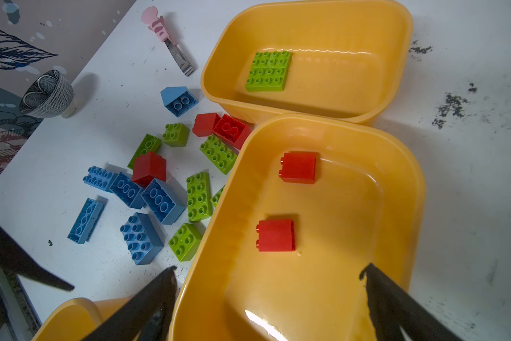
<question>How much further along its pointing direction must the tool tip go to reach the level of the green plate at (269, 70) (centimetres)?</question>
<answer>approx. 27.7 cm</answer>
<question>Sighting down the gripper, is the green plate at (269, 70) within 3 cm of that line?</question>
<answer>no</answer>
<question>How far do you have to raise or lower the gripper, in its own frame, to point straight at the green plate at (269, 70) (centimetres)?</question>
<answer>7.8 cm up</answer>
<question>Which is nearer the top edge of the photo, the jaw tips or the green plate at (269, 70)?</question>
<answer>the green plate at (269, 70)</answer>
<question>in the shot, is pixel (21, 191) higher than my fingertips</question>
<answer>yes</answer>
